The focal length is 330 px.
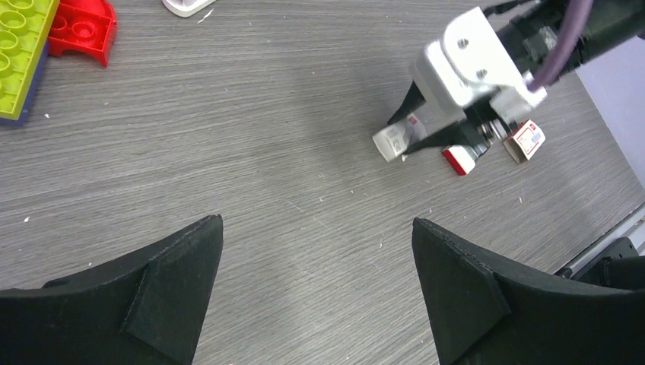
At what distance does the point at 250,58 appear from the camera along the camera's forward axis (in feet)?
1.018

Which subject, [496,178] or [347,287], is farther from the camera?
[496,178]

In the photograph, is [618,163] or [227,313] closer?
[227,313]

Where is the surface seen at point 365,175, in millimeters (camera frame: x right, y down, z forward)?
(42, -9, 324)

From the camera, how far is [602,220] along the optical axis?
0.489 m

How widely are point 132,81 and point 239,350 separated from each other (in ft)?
0.715

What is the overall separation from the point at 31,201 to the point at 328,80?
0.263m

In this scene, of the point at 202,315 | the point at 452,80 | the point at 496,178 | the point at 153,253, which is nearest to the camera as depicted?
the point at 153,253

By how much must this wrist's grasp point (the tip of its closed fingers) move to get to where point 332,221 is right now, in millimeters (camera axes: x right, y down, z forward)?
(12, 15, 142)

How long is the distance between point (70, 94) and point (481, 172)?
16.38 inches

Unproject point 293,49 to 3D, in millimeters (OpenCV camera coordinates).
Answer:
(-30, -138, 336)

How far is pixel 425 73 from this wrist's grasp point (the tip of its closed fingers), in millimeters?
110

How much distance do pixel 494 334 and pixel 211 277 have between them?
10.3 cm

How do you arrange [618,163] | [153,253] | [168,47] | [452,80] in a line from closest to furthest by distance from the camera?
[153,253], [452,80], [168,47], [618,163]

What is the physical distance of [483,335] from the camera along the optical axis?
8.4 centimetres

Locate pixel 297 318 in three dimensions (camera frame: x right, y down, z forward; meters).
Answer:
(-0.019, 0.102, 0.252)

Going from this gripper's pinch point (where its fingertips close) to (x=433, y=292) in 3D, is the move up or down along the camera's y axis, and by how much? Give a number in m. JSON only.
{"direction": "down", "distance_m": 0.021}

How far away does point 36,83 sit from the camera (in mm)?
220

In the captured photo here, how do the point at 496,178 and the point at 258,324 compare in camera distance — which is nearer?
the point at 258,324

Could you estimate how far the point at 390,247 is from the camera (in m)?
0.310

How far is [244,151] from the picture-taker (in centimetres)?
27.7

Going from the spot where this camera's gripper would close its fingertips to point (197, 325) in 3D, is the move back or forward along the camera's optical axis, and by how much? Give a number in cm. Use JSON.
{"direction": "back", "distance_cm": 3.1}

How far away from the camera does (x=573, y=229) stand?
0.448 meters

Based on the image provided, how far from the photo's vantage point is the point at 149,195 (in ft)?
0.770

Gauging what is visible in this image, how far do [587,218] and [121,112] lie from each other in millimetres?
593

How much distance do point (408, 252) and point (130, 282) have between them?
10.84 inches

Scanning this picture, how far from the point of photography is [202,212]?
0.811ft
